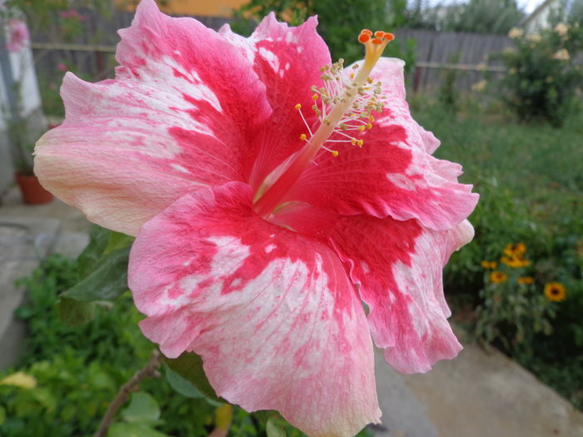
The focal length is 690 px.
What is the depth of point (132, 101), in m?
0.245
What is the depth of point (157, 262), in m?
0.231
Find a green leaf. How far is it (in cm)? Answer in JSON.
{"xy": [103, 279], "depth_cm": 27.3}
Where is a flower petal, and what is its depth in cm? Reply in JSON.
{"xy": [393, 278], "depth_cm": 25.3}
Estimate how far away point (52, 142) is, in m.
0.238
